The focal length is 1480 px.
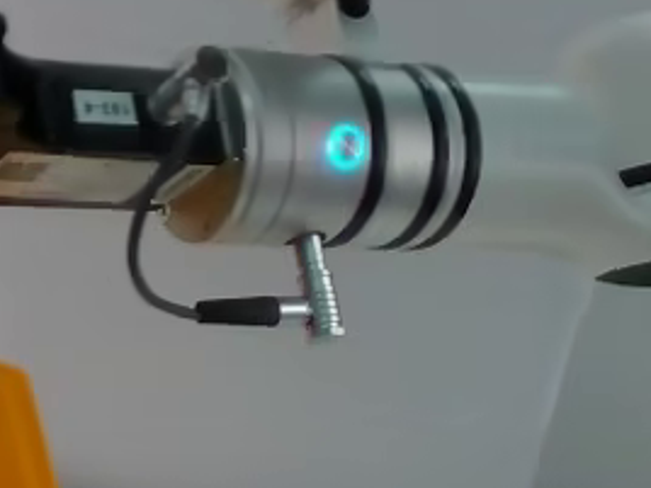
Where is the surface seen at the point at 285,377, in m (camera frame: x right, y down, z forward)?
(-0.022, 0.077, 0.857)

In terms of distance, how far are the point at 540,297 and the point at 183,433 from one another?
0.217 meters

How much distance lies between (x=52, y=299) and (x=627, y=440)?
7.115 ft

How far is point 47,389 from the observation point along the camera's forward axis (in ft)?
2.853

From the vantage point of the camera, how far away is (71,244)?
0.866 m

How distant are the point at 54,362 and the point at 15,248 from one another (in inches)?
2.84

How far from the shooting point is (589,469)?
2.888 metres

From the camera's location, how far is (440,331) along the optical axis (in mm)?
850

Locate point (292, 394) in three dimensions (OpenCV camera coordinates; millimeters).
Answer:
(-18, 87, 857)

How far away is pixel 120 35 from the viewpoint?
2.823 ft

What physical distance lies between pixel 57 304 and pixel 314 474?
0.598ft

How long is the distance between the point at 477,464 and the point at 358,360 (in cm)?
8.9

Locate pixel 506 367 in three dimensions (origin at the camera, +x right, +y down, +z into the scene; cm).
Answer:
(10.1, 7.0, 84.8)

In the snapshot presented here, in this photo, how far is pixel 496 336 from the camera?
84.8 centimetres

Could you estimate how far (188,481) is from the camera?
0.864 m

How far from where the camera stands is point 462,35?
33.28 inches

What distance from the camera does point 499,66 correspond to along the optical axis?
0.848 m
